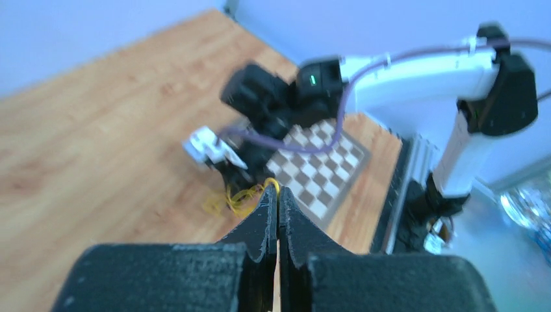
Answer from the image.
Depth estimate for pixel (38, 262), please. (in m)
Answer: approx. 0.377m
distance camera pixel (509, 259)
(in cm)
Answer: approx. 73.4cm
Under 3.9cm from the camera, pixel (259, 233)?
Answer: no
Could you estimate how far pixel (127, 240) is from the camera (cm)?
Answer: approx. 43.1cm
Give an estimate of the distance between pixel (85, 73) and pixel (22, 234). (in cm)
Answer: approx. 33.2cm
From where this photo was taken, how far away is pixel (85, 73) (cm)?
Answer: approx. 56.4cm
